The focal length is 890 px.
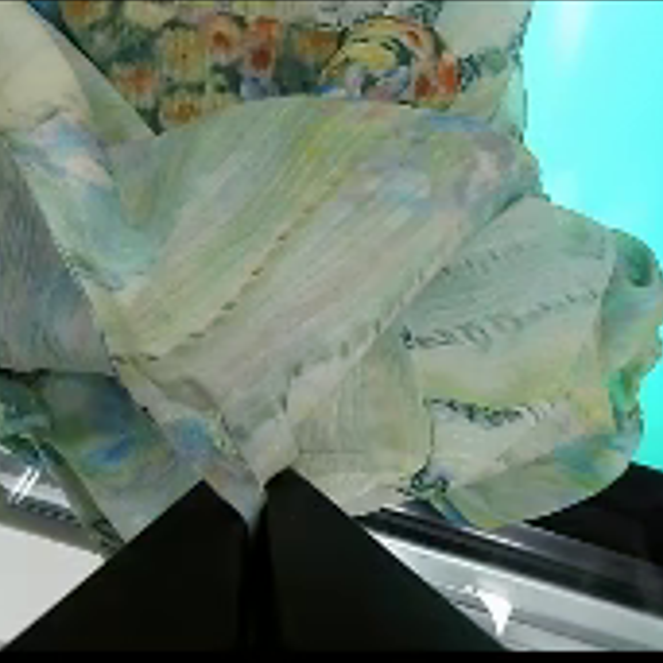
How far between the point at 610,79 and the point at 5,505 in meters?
0.30

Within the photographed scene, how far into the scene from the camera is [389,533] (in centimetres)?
38.3

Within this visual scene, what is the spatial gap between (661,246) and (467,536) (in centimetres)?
14.1

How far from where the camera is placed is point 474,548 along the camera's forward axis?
15.17 inches

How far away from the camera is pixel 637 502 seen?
382mm

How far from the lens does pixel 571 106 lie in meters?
0.33

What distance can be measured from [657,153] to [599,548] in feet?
0.54

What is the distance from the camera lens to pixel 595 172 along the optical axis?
0.34 meters

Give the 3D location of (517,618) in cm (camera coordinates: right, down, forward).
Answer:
(8.1, 12.6, 39.5)

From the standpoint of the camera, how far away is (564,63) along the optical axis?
330 millimetres

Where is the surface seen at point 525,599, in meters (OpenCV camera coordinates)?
(0.084, 0.116, 0.391)

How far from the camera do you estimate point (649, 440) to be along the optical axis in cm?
36.9

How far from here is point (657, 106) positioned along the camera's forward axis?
0.33 meters

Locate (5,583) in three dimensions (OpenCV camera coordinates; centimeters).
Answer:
(-15.2, 11.8, 40.0)

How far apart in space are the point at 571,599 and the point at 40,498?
9.32 inches

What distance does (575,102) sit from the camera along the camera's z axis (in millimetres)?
334
